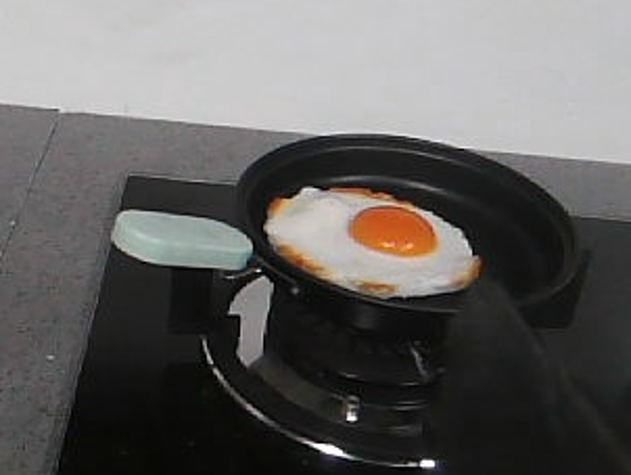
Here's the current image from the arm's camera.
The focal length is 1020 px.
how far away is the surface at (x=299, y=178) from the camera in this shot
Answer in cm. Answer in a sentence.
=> The z-distance from the camera to the surface at (x=299, y=178) is 55.1 cm.
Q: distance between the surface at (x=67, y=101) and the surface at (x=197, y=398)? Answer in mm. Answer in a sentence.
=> The straight-line distance between the surface at (x=67, y=101) and the surface at (x=197, y=398) is 343 mm.
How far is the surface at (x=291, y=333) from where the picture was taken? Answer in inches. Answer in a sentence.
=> The camera is separated from the surface at (x=291, y=333) by 19.9 in.
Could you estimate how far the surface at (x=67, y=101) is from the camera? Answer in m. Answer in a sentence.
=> From the viewpoint of this photo, the surface at (x=67, y=101) is 0.758 m away.
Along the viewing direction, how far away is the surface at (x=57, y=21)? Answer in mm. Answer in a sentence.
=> The distance from the camera to the surface at (x=57, y=21) is 724 mm.
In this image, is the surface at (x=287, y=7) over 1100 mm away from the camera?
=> No.
